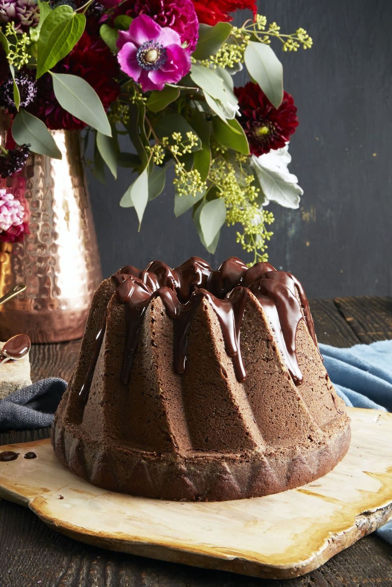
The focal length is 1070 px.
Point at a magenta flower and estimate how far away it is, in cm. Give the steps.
Location: (152, 54)
Edge pixels: (120, 30), (179, 80)
Size in the image = √((179 − 120)² + (80 − 30)²) = 77 px
Real size ≈ 8.1 cm
Distance from the camera = focal length × real size / size in the image = 1070 × 8.1 / 77 = 112.6 cm
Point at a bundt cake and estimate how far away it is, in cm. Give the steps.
Location: (200, 386)
Edge pixels: (68, 386), (331, 386)
Size in the image = 331 − 68 = 263 px
Real size ≈ 22.2 cm
Distance from the camera = focal length × real size / size in the image = 1070 × 22.2 / 263 = 90.3 cm
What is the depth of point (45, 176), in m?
1.23
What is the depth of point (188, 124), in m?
1.24
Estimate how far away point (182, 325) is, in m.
0.90
